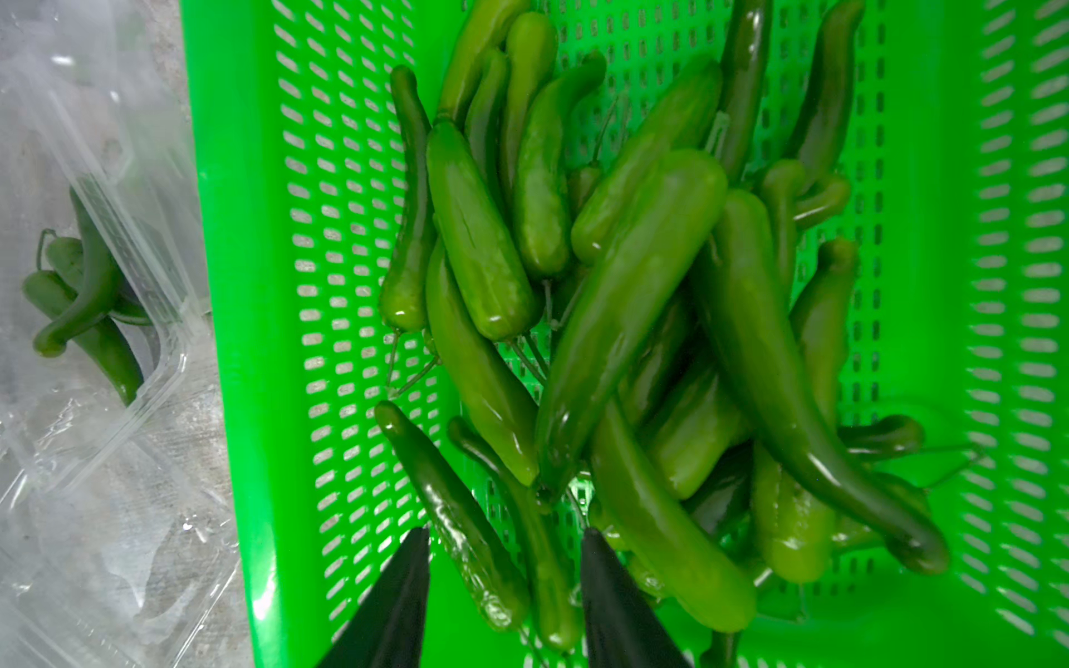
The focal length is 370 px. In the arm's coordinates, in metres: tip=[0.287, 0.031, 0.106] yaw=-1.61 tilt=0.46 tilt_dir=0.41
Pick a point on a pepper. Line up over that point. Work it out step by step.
Pepper: pixel (473, 546)
Spot straight below the gripper: (534, 499)
Error right in the picture: about -0.028 m
Error up in the picture: about -0.031 m
Picture right, in the arm's axes = (cos(yaw), sin(yaw)) = (cos(-1.61), sin(-1.61)) = (-0.039, -0.999)
Picture up, in the arm's axes = (-sin(yaw), cos(yaw)) = (0.999, -0.039)
Move = error right * picture right + error up * picture up = -0.028 * (-0.039, -0.999) + (-0.031) * (0.999, -0.039) = (-0.030, 0.029) m
Target = tip + move = (0.287, 0.031) + (-0.030, 0.029) = (0.257, 0.060) m
Length of the move = sqrt((-0.030)^2 + 0.029^2) = 0.042 m
Lined up to begin with (within 0.02 m)? 0.042 >= 0.02, so no
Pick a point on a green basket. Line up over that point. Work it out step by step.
Green basket: pixel (955, 151)
Spot straight below the gripper: (534, 499)
Error right in the picture: about 0.143 m
Error up in the picture: about 0.110 m
Picture right, in the arm's axes = (cos(yaw), sin(yaw)) = (cos(-1.61), sin(-1.61)) = (-0.039, -0.999)
Picture up, in the arm's axes = (-sin(yaw), cos(yaw)) = (0.999, -0.039)
Move = error right * picture right + error up * picture up = 0.143 * (-0.039, -0.999) + 0.110 * (0.999, -0.039) = (0.104, -0.147) m
Target = tip + move = (0.287, 0.031) + (0.104, -0.147) = (0.391, -0.116) m
Length of the move = sqrt(0.104^2 + (-0.147)^2) = 0.180 m
Lined up to begin with (within 0.02 m)? 0.180 >= 0.02, so no
